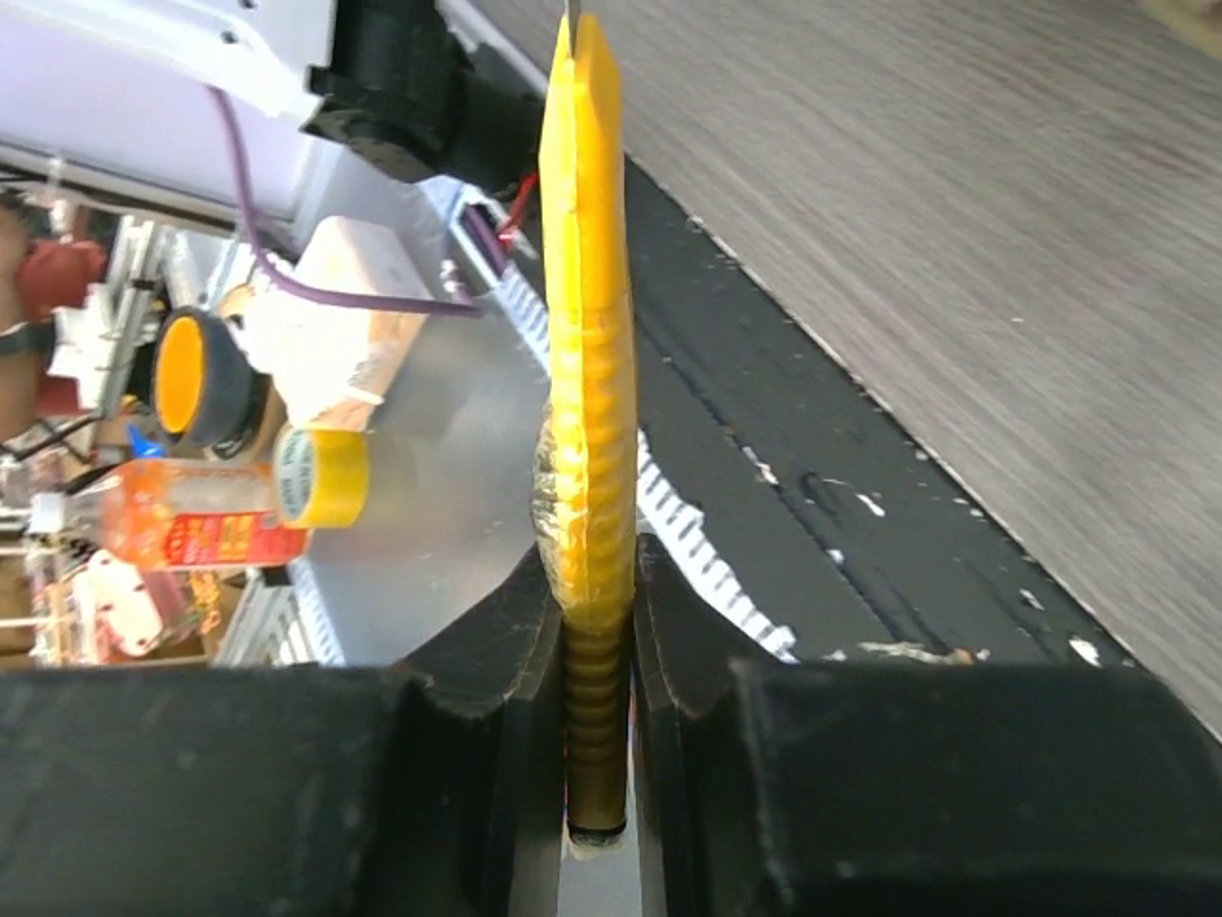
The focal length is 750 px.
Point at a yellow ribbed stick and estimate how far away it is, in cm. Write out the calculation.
Position in the image: (592, 562)
Edge pixels: (550, 425), (636, 422)
Size in pixels = sqrt((636 - 550)**2 + (425 - 422)**2) = 86 px
True size ~ 1.0 cm
Distance from the camera = focal length * true size / size in pixels = 750 * 1.0 / 86 = 8.7 cm
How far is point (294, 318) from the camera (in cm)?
54.9
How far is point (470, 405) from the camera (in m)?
0.520
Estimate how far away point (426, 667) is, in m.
0.078
